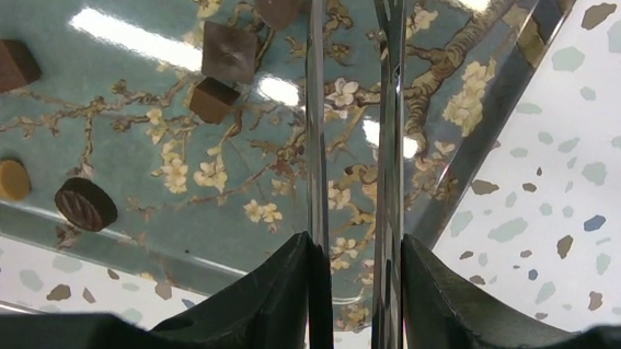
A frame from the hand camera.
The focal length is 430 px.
Find the floral tray seen at (504, 55) in the image. Is the teal tray seen at (131, 142) to the right or left of it? left
quick one: in the image, would the teal tray seen at (131, 142) go down or up to get to the floral tray seen at (504, 55)? up
